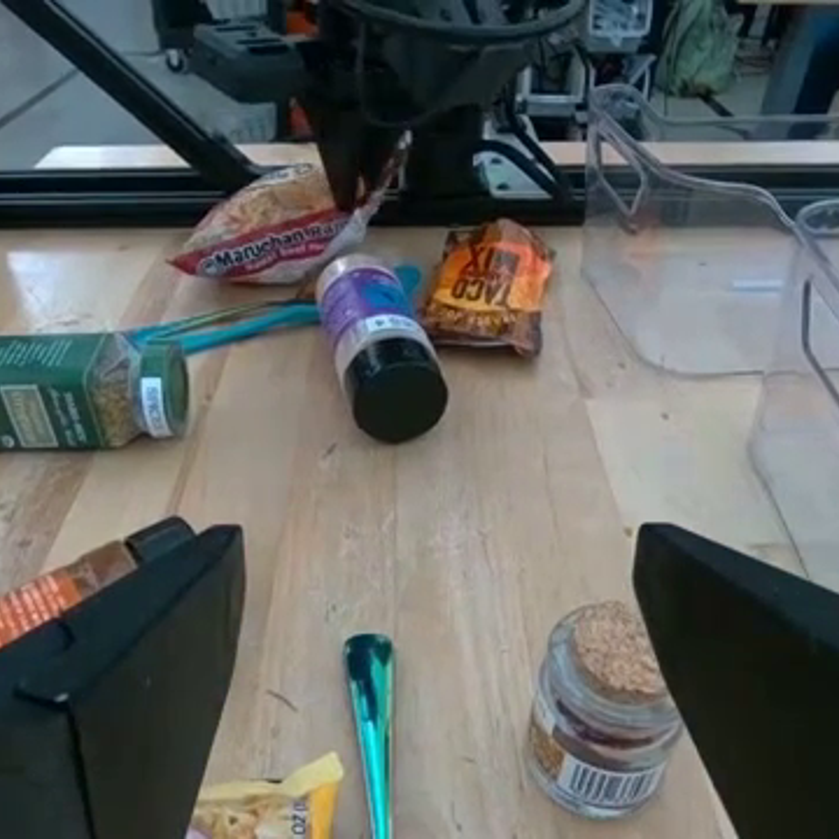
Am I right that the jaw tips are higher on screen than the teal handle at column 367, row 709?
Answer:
Yes.
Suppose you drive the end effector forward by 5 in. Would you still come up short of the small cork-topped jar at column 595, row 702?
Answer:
No.
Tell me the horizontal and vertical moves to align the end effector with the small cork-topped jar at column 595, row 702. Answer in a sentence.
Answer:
Aligning the claw with the small cork-topped jar at column 595, row 702 in the gripper's frame takes 1.9 in right and 3.1 in down.
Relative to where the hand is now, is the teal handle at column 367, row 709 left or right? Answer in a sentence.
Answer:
The side of the gripper that the teal handle at column 367, row 709 is on is the left.
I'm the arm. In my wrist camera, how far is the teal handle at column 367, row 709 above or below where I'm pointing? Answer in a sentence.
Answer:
The tool-frame vertical offset from the gripper line to the teal handle at column 367, row 709 comes out to 4.5 in down.
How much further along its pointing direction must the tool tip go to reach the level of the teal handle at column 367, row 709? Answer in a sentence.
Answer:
Measured along the approach axis, the fingertips are short of the teal handle at column 367, row 709 by 3.7 in.
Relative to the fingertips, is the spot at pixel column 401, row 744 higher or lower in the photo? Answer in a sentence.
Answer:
The spot at pixel column 401, row 744 is lower in the photo.
